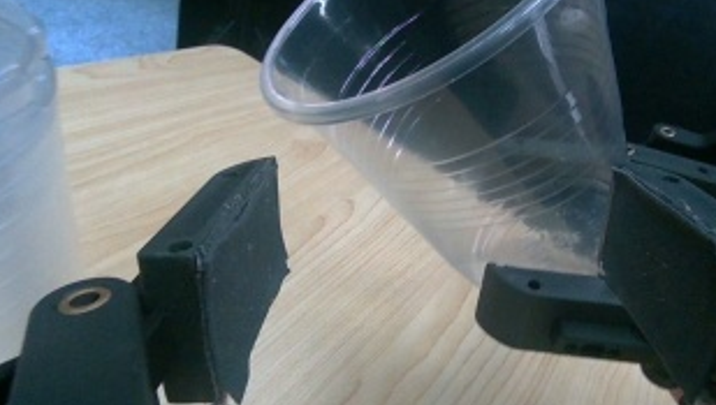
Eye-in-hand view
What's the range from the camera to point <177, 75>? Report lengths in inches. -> roughly 18.1in
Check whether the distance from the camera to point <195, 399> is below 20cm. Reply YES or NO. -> YES
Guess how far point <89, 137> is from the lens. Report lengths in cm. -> roughly 35.7cm
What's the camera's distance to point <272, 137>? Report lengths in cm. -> roughly 42.1cm
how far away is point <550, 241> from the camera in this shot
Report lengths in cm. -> roughly 11.7cm
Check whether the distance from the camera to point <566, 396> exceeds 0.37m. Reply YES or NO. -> NO
